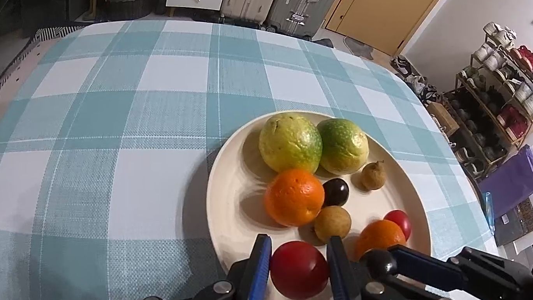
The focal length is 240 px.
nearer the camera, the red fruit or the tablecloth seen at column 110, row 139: The red fruit.
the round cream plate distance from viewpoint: 6.2 in.
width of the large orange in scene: 1.4 in.
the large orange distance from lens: 5.7 in.
